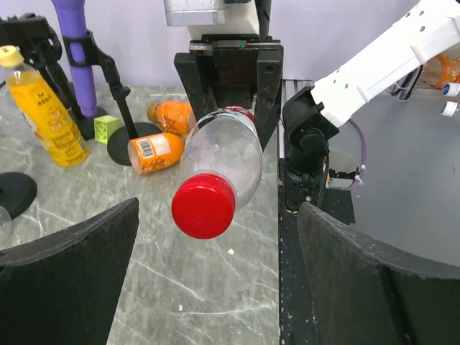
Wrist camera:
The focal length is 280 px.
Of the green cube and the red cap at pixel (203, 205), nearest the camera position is the red cap.
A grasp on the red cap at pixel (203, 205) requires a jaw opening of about 3.0 cm.
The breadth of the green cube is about 4.4 cm.
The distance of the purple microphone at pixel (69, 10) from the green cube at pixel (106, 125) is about 23.5 cm.
